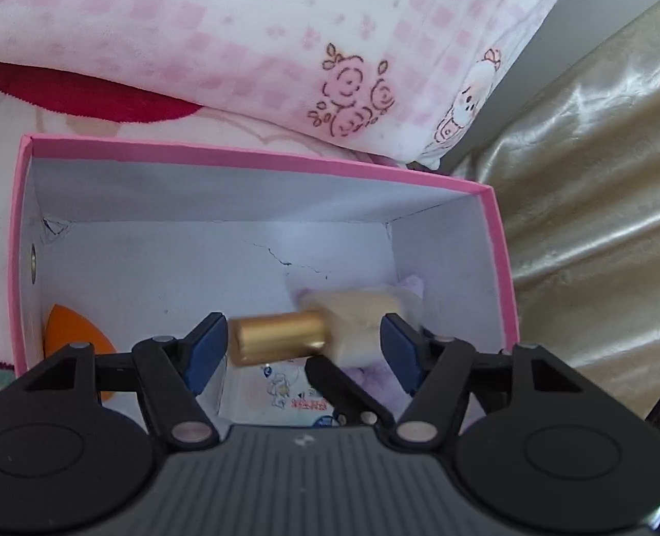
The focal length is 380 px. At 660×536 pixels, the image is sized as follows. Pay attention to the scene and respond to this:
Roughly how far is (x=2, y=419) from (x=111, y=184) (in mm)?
117

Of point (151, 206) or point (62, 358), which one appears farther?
point (151, 206)

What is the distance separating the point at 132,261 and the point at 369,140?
0.21 m

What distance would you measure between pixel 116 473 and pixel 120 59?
0.20 metres

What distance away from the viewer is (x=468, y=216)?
10.98 inches

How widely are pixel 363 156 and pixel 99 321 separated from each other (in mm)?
257

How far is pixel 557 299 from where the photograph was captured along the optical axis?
60.7 cm

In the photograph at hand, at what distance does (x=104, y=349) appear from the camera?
0.545ft

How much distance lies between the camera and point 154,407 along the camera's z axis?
0.07m

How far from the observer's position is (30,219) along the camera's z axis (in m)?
0.11

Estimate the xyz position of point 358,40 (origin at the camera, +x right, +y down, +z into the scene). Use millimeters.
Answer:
(22, -159, 236)

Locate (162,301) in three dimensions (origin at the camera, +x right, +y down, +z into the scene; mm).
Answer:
(-100, 21, 213)

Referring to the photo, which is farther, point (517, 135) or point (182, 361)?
point (517, 135)

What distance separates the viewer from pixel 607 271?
530mm

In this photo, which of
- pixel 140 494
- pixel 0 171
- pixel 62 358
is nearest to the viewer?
pixel 140 494

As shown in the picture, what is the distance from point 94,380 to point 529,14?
1.522ft

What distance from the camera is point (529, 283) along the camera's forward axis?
64.1cm

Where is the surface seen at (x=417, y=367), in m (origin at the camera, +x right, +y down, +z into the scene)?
(0.025, 0.029, 0.106)

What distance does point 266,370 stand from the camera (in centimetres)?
22.7

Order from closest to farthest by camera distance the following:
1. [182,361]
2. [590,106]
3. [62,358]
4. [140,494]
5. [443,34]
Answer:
[140,494] → [62,358] → [182,361] → [443,34] → [590,106]

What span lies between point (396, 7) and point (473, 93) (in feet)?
0.52

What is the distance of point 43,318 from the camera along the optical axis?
0.511ft
